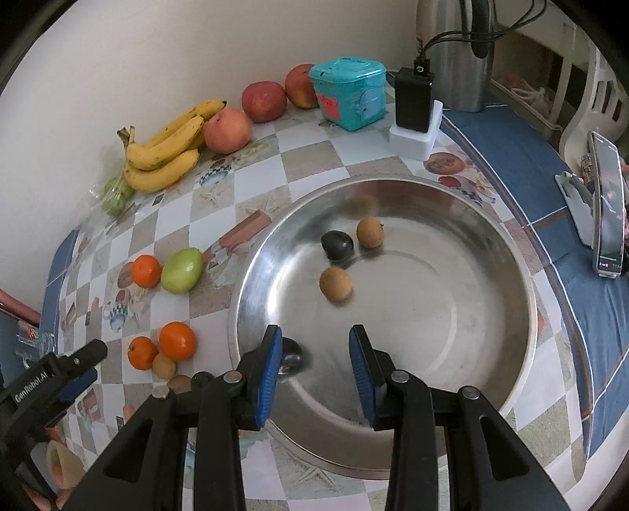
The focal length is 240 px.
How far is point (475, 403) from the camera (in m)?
0.058
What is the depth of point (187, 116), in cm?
29.8
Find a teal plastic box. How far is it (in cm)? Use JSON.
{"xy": [348, 92], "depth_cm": 22.4}
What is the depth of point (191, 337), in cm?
19.6
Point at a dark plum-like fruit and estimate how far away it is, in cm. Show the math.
Position in the image: (337, 245)
Edge pixels: (331, 230), (346, 261)
Size in the image = √((346 - 331)² + (261 - 230)²) = 34 px
Physical size ≈ 2.9 cm
Depth = focal length × physical size / size in the image = 240 × 2.9 / 34 = 20.5 cm
